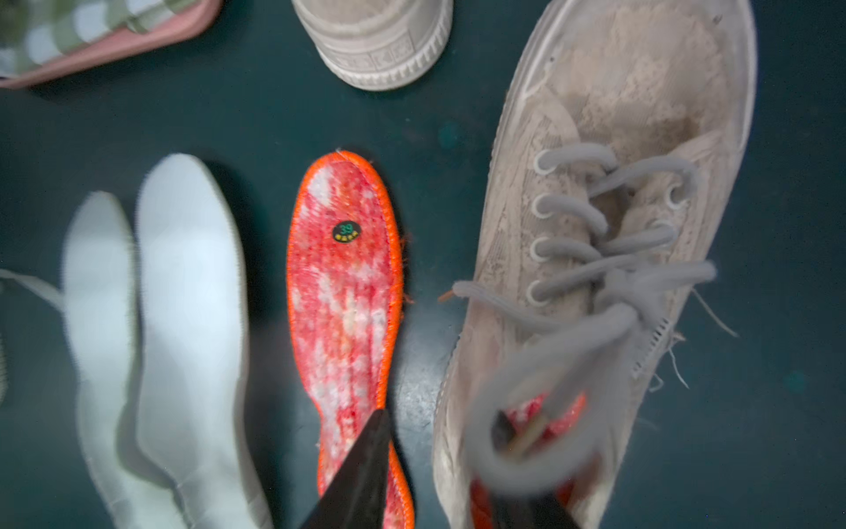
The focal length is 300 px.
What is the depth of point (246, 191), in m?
0.20
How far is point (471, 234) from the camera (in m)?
0.17
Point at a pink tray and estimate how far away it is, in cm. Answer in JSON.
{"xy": [124, 42], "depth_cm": 19.0}
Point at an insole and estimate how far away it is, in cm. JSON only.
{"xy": [345, 258], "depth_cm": 17.3}
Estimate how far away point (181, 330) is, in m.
0.19
